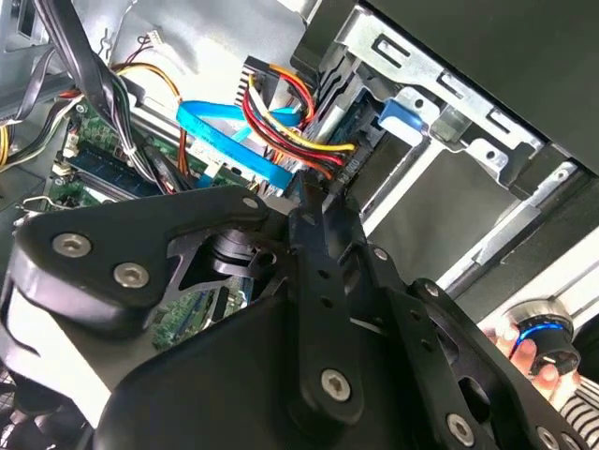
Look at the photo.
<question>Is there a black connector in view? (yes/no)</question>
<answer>Yes.</answer>
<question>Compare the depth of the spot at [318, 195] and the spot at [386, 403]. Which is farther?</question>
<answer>The spot at [318, 195].</answer>
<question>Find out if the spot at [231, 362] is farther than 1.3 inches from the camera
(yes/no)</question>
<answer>Yes.</answer>
